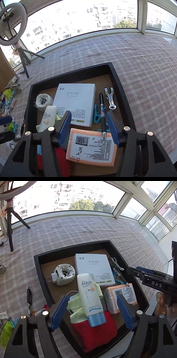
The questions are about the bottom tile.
**As seen in the photo, which lies farther from the camera: the spot at column 89, row 254 or the sunscreen tube at column 90, row 296? Use a full sentence.**
Between the sunscreen tube at column 90, row 296 and the spot at column 89, row 254, the one that lies farther from the camera is the spot at column 89, row 254.

**If I'm looking through this camera, how far away is the black tray at column 37, row 265 (centimeters)? Use a full sentence.**
By my estimate, the black tray at column 37, row 265 is 20.9 centimetres from the camera.

**depth from camera for the spot at column 140, row 291
Report lengths in centimeters. Use a full sentence.**
Looking through the camera, the spot at column 140, row 291 is about 28.4 centimetres away.

**Give me the direct distance from the sunscreen tube at column 90, row 296 to the black tray at column 37, row 265. Report lengths in centimeters. Use a full sentence.**
The real-world distance between the sunscreen tube at column 90, row 296 and the black tray at column 37, row 265 is approximately 17.0 centimetres.

**how far apart the spot at column 153, row 234 and the spot at column 102, row 208
Report lengths in centimeters. Use a full sentence.**
The Euclidean distance from the spot at column 153, row 234 to the spot at column 102, row 208 measures 102.4 centimetres.

